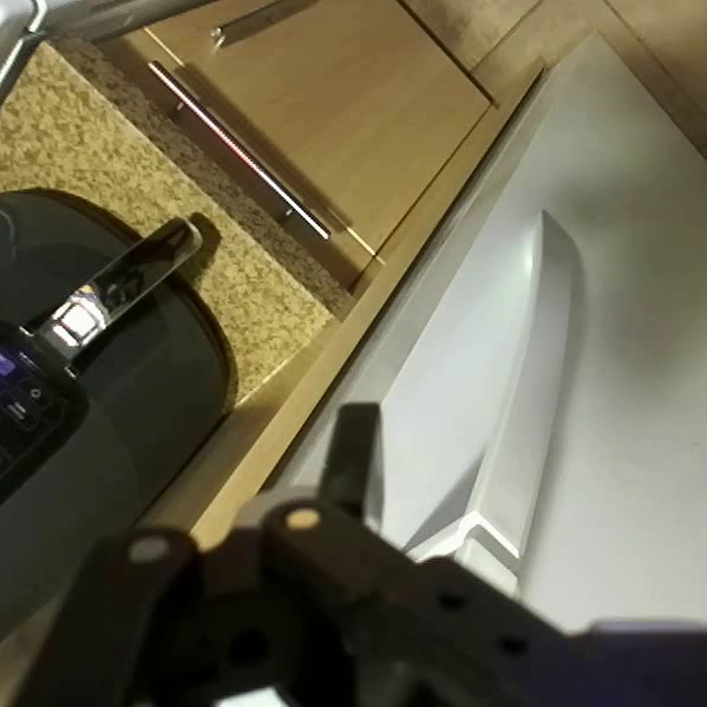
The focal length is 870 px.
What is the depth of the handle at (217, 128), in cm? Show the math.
Actual span ≈ 21.2 cm
Endpoints: (148, 63), (330, 235)
Apparent span = sqrt((330 - 148)^2 + (235 - 63)^2) = 250 px
Distance from the camera = focal length * actual span / apparent span = 870 * 21.2 / 250 = 73.8 cm
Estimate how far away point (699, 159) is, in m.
1.281
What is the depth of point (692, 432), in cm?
71.6
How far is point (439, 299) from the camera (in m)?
0.567
